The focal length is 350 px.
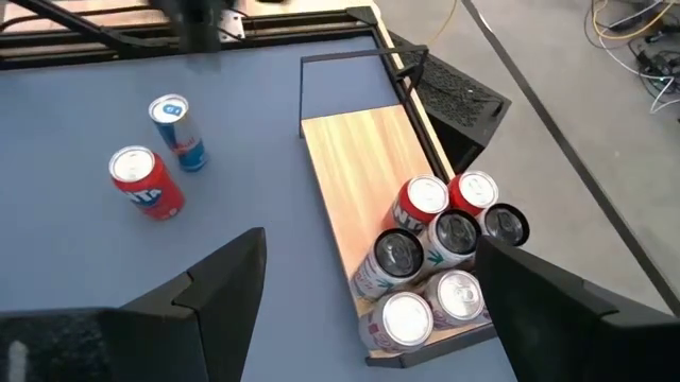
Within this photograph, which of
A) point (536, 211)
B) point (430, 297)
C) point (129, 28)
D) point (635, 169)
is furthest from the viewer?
point (635, 169)

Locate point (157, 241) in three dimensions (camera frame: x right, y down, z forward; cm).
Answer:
(-29.2, 7.7, 54.5)

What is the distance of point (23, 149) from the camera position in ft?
1.92

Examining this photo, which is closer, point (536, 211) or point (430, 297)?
point (430, 297)

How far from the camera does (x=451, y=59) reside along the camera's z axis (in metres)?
2.21

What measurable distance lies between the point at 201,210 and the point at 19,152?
1.066 feet

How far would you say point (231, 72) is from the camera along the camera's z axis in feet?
2.40

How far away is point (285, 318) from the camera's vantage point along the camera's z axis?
20.32 inches

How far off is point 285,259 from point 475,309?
0.30m

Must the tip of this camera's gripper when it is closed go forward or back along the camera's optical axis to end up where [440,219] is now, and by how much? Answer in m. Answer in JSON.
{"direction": "forward", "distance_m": 0.282}

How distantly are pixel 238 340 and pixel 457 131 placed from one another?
108.5cm

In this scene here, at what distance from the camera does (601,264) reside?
1.62m

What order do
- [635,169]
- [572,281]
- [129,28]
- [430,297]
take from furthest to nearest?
[635,169] → [129,28] → [430,297] → [572,281]

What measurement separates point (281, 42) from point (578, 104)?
7.132 ft

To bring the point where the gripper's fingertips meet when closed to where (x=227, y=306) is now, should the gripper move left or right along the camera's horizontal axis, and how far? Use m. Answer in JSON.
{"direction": "left", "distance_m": 0.036}

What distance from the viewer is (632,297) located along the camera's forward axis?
5.093 ft

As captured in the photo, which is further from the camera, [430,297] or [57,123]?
[57,123]

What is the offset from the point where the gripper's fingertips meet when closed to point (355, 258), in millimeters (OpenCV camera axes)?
(10, 82, 423)

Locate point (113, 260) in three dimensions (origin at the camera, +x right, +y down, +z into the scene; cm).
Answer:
(-34.8, 10.3, 52.2)

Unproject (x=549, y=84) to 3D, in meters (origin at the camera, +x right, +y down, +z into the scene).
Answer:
(1.357, -0.710, 2.237)

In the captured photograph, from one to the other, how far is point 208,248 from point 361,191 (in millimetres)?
266

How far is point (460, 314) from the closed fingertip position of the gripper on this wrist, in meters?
0.32

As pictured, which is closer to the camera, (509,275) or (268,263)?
(509,275)

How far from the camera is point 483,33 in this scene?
7.929 ft

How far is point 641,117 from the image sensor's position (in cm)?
218.6

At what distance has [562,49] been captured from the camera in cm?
244.8

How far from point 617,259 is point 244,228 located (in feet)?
6.07
